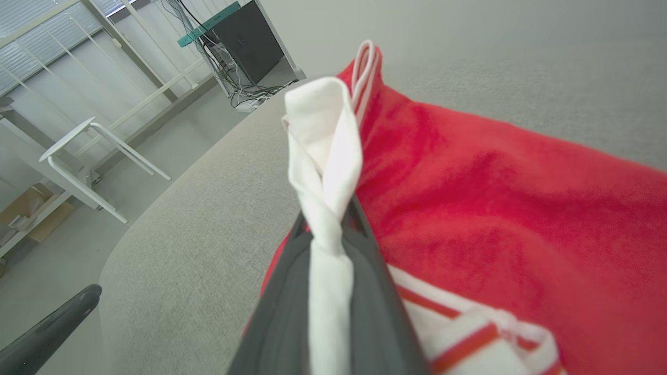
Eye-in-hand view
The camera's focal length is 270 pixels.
depth from camera for the spot at 239,82
Report lengths in metres. No need to be exact. -> 1.69
How much farther than the spot at 225,217 is the spot at 241,163 from the camera (metres)? No need to be exact. -> 0.08
Tell me the distance between the camera and the spot at 227,223. Report lengths in metres. No need to be exact. -> 0.27
Based on this photo, what's the distance between the spot at 389,35 and the spot at 227,223 (metres)? No need to be exact. -> 0.60
I wonder if the spot at 389,35 is further away from the camera than the spot at 622,27. -> Yes
what depth is the spot at 613,147 at
Report lengths in metres. No need to be exact. -> 0.16
Between the spot at 613,147 and the spot at 225,217, what's the distance (metres)? No need to be exact. -> 0.32
